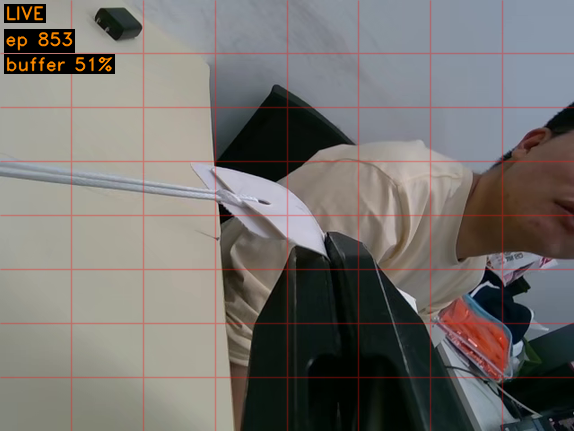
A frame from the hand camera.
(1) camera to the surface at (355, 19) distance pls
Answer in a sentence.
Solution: It's 26.4 inches away.
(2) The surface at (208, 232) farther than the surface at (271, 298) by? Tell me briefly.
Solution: 13.8 inches farther.
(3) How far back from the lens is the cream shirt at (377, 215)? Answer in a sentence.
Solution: I'd say 16.4 inches.
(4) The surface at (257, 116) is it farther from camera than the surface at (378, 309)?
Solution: yes
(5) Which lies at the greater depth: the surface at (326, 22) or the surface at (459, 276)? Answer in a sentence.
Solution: It would be the surface at (326, 22).
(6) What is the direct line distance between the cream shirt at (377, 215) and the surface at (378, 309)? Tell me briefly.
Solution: Just about 14.4 inches.
